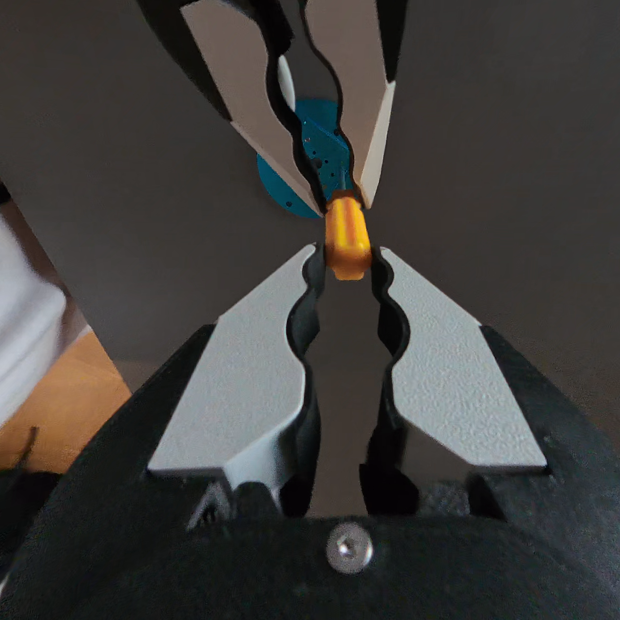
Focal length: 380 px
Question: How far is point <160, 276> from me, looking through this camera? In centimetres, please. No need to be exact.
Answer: 32 centimetres

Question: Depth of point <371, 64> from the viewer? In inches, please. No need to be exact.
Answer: 5 inches

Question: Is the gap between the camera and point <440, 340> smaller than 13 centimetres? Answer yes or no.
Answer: yes

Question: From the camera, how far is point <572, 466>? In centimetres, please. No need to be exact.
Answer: 6 centimetres

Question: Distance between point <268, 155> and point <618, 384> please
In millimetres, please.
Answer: 430 millimetres

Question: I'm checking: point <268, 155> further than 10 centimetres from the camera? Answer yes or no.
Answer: yes

